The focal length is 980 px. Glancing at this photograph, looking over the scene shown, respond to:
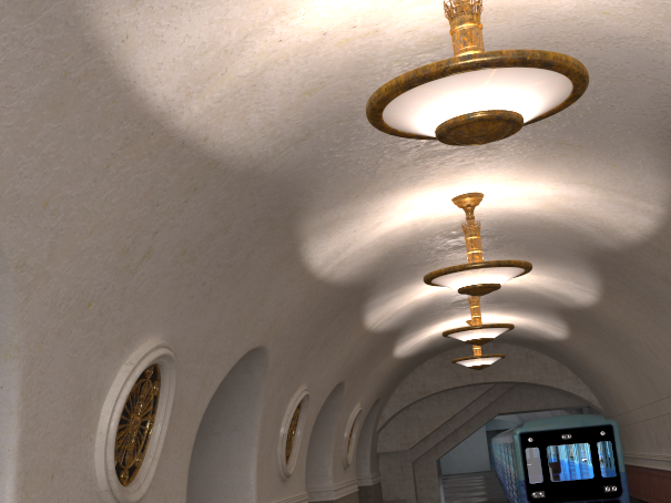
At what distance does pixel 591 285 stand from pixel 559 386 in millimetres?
10376

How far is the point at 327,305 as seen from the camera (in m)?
11.2

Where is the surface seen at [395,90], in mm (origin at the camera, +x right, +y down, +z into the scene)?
(256, -695, 4284)

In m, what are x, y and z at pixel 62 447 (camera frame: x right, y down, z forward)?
(-1.64, 1.17, 5.80)

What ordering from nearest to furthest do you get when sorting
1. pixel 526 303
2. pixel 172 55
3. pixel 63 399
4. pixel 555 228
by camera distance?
pixel 172 55, pixel 63 399, pixel 555 228, pixel 526 303

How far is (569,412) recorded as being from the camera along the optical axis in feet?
95.8

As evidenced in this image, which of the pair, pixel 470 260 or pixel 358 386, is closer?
pixel 470 260

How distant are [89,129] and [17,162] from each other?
438 millimetres

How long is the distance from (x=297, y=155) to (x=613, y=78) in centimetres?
208

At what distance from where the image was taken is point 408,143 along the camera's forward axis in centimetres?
745

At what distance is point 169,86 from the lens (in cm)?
481

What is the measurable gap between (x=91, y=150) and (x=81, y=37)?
2.67ft

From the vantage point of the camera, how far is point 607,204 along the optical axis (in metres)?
9.20

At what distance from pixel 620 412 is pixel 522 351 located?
330 centimetres

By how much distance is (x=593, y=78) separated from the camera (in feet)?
20.8

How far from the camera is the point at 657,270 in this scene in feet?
34.9

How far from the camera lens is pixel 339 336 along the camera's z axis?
13092 mm

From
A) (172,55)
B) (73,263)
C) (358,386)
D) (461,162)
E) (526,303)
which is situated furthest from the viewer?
(358,386)

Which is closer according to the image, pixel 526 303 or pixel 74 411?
pixel 74 411

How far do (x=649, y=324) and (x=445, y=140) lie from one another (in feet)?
30.6

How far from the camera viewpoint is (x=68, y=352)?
560 centimetres

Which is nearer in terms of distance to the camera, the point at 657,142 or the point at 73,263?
the point at 73,263

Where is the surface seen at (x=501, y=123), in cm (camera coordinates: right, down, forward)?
(74, -57, 444)
